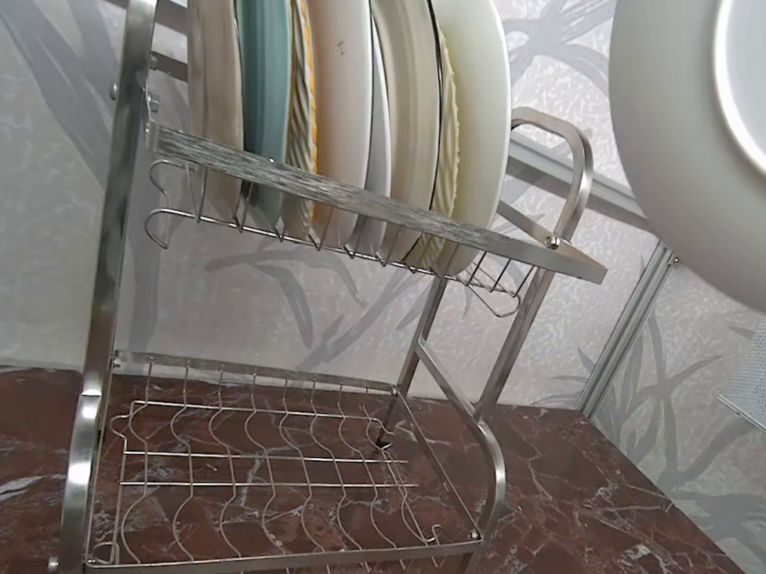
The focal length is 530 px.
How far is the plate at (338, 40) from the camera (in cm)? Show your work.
Actual span ≈ 3.3 cm
Edges: (313, 43), (372, 37)
Apparent span = sqrt((372 - 313)^2 + (43 - 37)^2) = 59 px
Distance from the camera = focal length * actual span / apparent span = 530 * 3.3 / 59 = 29.6 cm
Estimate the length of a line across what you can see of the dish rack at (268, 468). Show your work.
Actual span ≈ 32.3 cm
Edges: (94, 285), (522, 344)
Apparent span = sqrt((522 - 94)^2 + (344 - 285)^2) = 432 px
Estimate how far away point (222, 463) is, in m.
0.56
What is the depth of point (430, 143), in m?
0.31
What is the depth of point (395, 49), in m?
0.31
